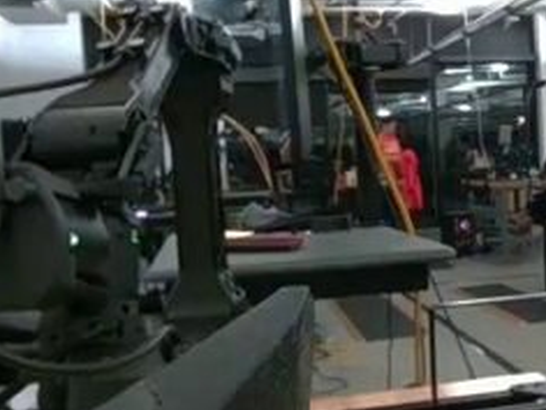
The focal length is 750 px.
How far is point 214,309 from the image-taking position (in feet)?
2.326

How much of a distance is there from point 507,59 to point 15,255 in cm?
516.2

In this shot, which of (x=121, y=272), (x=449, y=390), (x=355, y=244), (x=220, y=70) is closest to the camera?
(x=121, y=272)

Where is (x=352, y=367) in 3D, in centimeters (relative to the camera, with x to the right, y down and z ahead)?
(36.1, 71.0, 330.9)

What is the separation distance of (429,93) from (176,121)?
15.644 ft

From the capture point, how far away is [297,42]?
3.939 feet

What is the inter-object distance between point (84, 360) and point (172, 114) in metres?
0.307

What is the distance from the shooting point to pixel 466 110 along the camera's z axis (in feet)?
17.219

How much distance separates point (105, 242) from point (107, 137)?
0.068m

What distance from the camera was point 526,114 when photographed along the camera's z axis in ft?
16.818

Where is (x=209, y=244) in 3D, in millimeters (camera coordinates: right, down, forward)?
(-54, 36, 714)

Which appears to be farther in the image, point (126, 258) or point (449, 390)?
point (449, 390)

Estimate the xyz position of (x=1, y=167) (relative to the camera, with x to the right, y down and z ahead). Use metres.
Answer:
(-0.140, -0.020, 0.428)

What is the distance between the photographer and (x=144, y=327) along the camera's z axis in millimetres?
492

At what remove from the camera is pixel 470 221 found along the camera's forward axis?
17.280 feet

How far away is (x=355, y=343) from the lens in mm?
3639

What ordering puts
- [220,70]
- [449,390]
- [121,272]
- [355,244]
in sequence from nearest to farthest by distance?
[121,272] → [220,70] → [449,390] → [355,244]

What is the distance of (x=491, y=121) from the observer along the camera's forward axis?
17.068 feet

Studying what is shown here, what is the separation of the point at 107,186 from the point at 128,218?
1.21 inches

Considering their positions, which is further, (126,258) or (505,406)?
(505,406)

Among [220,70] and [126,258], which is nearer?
[126,258]

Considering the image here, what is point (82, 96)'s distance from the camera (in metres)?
0.516

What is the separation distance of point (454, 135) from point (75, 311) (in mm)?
5063
